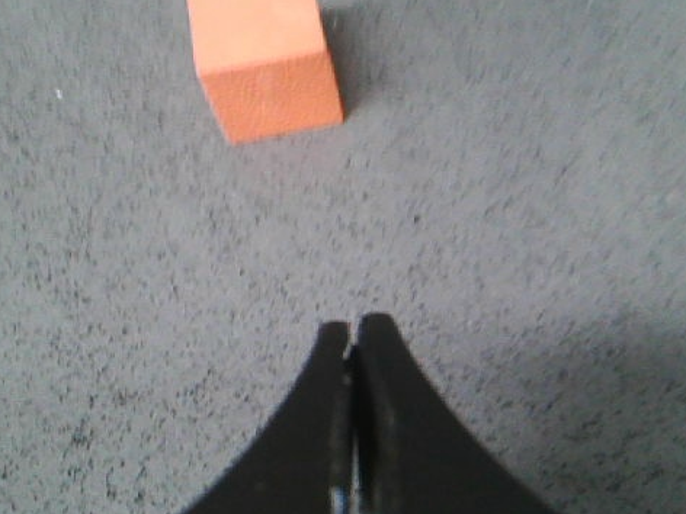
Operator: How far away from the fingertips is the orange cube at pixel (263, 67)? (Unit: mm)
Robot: 216 millimeters.
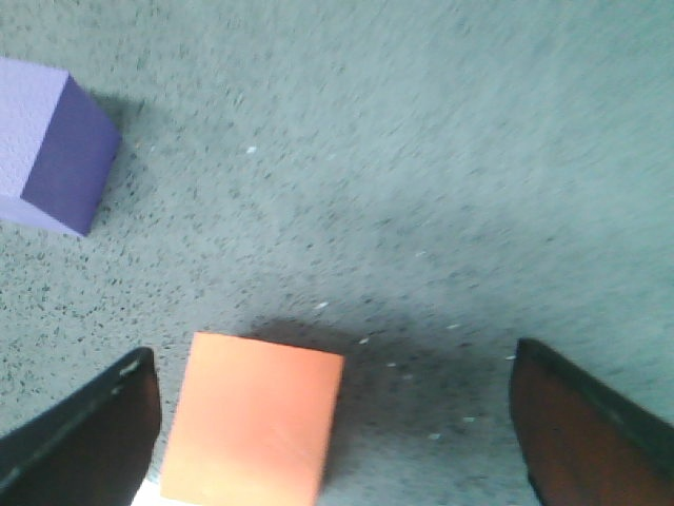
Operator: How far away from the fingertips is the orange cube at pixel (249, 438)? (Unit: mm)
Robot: 91 millimeters.
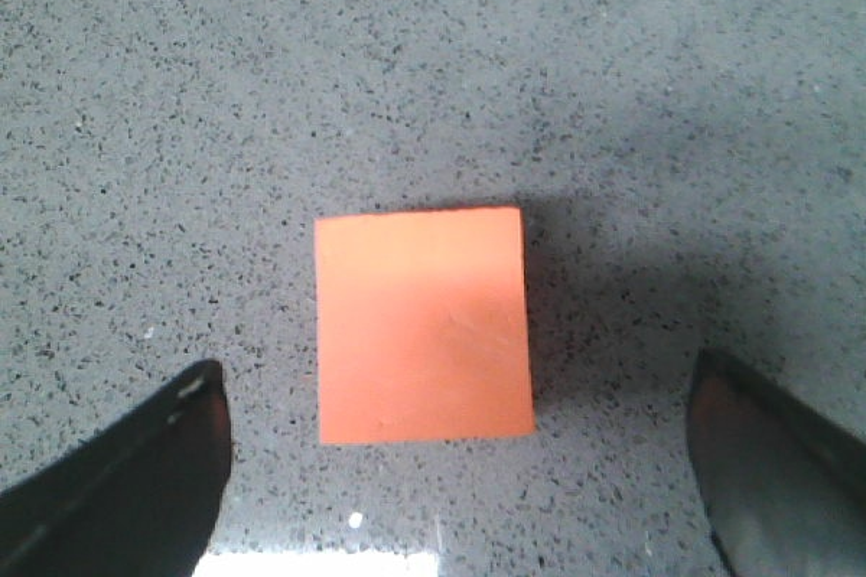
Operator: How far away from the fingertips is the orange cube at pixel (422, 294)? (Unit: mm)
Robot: 85 millimeters.
